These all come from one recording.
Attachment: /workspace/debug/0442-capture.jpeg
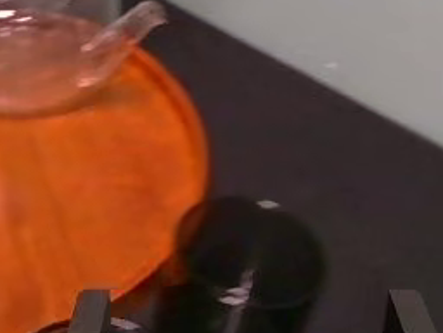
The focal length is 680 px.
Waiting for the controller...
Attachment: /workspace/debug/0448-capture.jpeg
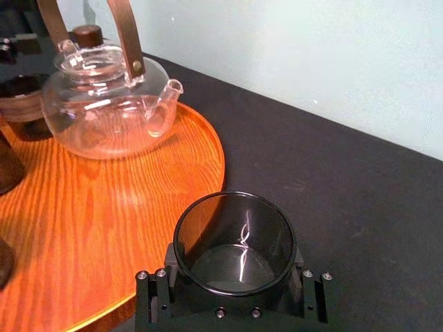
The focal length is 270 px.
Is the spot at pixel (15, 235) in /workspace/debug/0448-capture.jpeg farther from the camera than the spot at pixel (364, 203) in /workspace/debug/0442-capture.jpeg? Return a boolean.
False
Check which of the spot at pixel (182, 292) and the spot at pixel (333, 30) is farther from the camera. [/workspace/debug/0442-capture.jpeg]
The spot at pixel (333, 30).
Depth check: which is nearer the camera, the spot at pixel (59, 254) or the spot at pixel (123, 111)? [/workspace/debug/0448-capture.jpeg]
The spot at pixel (59, 254).
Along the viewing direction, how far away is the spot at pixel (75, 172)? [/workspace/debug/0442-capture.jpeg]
About 394 mm.
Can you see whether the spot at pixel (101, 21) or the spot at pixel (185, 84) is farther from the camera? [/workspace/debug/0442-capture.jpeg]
The spot at pixel (185, 84).
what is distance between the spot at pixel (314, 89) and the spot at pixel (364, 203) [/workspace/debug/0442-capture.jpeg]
About 140 mm.
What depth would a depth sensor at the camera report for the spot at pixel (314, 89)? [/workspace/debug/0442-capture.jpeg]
About 546 mm.
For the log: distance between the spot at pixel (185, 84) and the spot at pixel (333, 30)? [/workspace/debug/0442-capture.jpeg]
About 133 mm.
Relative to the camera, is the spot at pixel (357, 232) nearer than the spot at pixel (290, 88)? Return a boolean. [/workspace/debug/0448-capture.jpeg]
True
